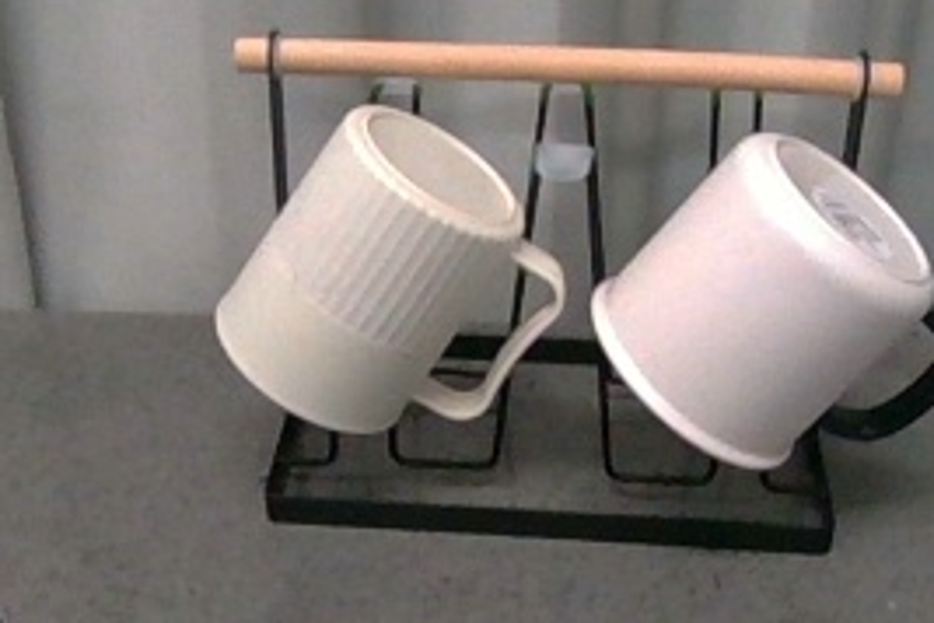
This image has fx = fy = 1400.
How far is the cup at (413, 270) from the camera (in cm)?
51.6
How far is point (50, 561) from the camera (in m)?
0.538
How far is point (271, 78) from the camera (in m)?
0.533
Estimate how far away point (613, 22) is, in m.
0.649
